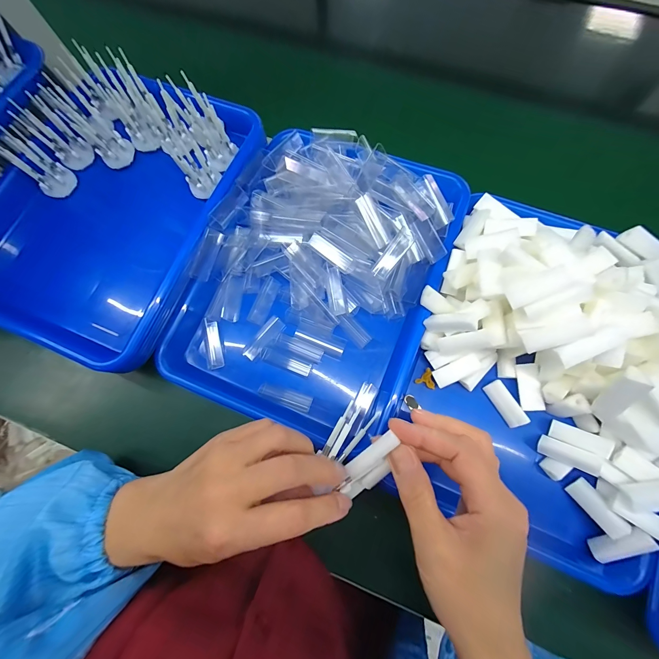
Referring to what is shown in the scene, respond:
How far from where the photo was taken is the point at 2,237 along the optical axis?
0.346 m

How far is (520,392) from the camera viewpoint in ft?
0.984

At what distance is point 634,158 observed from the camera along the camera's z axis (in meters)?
0.786

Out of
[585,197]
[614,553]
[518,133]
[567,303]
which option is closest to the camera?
[567,303]

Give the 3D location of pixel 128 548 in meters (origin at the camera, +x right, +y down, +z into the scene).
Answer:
(-0.134, 0.146, 0.200)

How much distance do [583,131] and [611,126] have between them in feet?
0.207

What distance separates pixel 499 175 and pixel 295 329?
1123 mm

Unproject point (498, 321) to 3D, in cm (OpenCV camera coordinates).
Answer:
(15.9, -0.8, 28.0)

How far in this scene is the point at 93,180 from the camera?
377mm

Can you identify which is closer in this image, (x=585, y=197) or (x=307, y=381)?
(x=307, y=381)

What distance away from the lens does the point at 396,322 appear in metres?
0.328

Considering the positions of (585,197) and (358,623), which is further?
(585,197)

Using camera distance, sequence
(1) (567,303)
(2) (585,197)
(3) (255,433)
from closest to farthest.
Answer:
1. (3) (255,433)
2. (1) (567,303)
3. (2) (585,197)

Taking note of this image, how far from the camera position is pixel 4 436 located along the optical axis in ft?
2.247

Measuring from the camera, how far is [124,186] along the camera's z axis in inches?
15.36

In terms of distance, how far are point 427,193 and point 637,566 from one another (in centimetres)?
38.5

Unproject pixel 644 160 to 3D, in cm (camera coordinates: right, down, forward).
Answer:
(80.7, -43.4, 76.5)

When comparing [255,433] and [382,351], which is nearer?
[255,433]

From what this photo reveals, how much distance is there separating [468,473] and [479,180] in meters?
1.230

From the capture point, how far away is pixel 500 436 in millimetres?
302

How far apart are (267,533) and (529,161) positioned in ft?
4.183

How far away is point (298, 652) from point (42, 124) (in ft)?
1.822

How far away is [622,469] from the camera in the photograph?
10.33 inches
